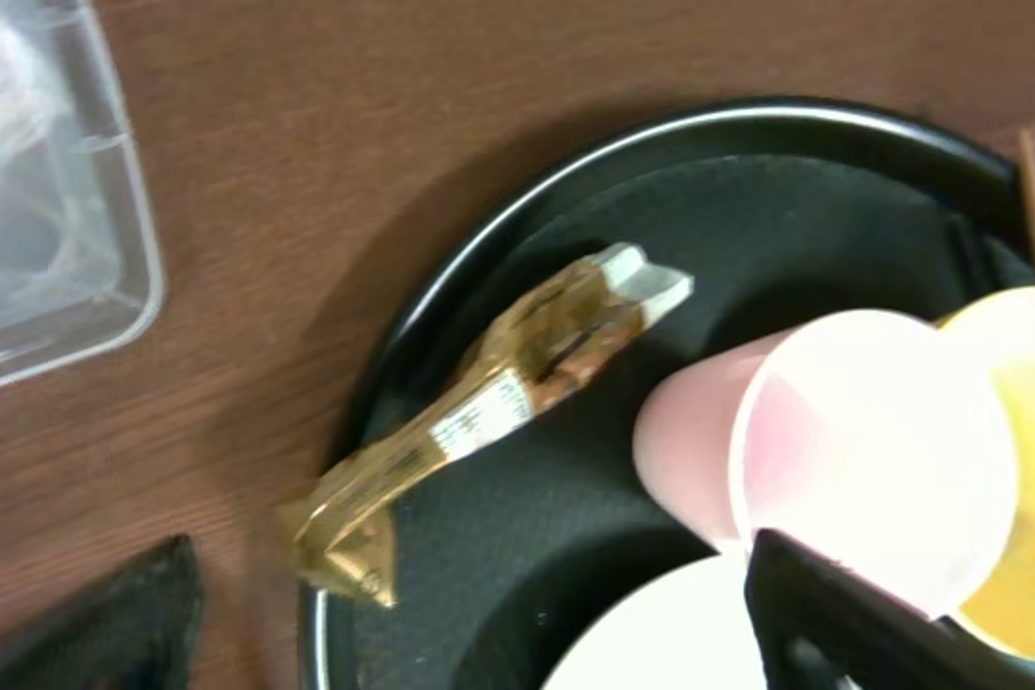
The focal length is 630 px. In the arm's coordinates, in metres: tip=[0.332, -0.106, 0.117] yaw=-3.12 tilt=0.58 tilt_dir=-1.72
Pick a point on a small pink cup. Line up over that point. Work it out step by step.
Small pink cup: pixel (828, 437)
Going straight down, the gripper lands at: (434, 482)
Offset right in the picture ≈ 0.123 m
Offset up in the picture ≈ 0.017 m
Picture right, in the arm's axes = (cos(yaw), sin(yaw)) = (cos(-3.12), sin(-3.12)) = (-1.000, -0.022)
Picture up, in the arm's axes = (-sin(yaw), cos(yaw)) = (0.022, -1.000)
Move = offset right × picture right + offset up × picture up = 0.123 × (-1.000, -0.022) + 0.017 × (0.022, -1.000) = (-0.123, -0.020) m
New position = tip + move = (0.332, -0.106) + (-0.123, -0.020) = (0.209, -0.126) m
Distance to move = √((-0.123)² + (-0.020)²) = 0.125 m
Lined up before the move (within 0.02 m)? 0.125 ≥ 0.02, so no
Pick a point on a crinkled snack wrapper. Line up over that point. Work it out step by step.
Crinkled snack wrapper: pixel (574, 322)
Going straight down, the gripper lands at: (434, 482)
Offset right in the picture ≈ 0.042 m
Offset up in the picture ≈ 0.053 m
Picture right, in the arm's axes = (cos(yaw), sin(yaw)) = (cos(-3.12), sin(-3.12)) = (-1.000, -0.022)
Picture up, in the arm's axes = (-sin(yaw), cos(yaw)) = (0.022, -1.000)
Move = offset right × picture right + offset up × picture up = 0.042 × (-1.000, -0.022) + 0.053 × (0.022, -1.000) = (-0.041, -0.054) m
New position = tip + move = (0.332, -0.106) + (-0.041, -0.054) = (0.291, -0.160) m
Distance to move = √((-0.041)² + (-0.054)²) = 0.068 m
Lined up before the move (within 0.02 m)? 0.068 ≥ 0.02, so no
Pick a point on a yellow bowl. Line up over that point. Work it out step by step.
Yellow bowl: pixel (1024, 328)
Going straight down, the gripper lands at: (434, 482)
Offset right in the picture ≈ 0.202 m
Offset up in the picture ≈ 0.056 m
Picture right, in the arm's axes = (cos(yaw), sin(yaw)) = (cos(-3.12), sin(-3.12)) = (-1.000, -0.022)
Picture up, in the arm's axes = (-sin(yaw), cos(yaw)) = (0.022, -1.000)
Move = offset right × picture right + offset up × picture up = 0.202 × (-1.000, -0.022) + 0.056 × (0.022, -1.000) = (-0.201, -0.060) m
New position = tip + move = (0.332, -0.106) + (-0.201, -0.060) = (0.131, -0.166) m
Distance to move = √((-0.201)² + (-0.060)²) = 0.210 m
Lined up before the move (within 0.02 m)? 0.210 ≥ 0.02, so no
